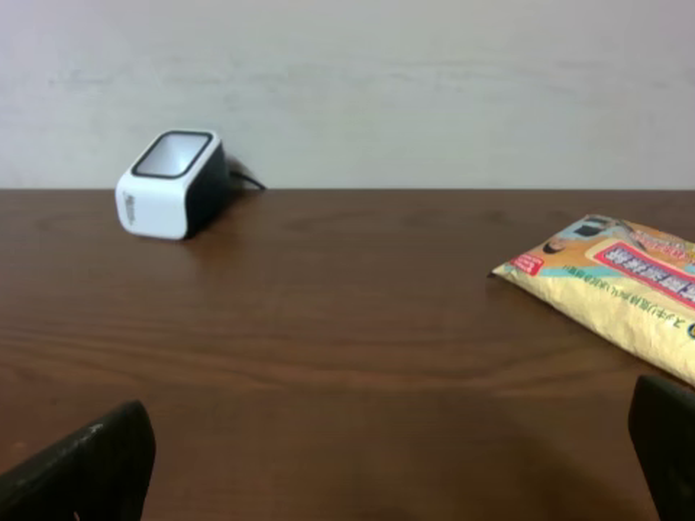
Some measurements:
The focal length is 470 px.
Prompt: For alignment with the wipes packet at pixel (688,306), what lateral step should the arm take in millimeters?
Response: 216 millimeters to the right.

Prompt: What forward advance puts the fingertips level with the wipes packet at pixel (688,306) in millimeters?
Response: Approx. 213 millimeters.

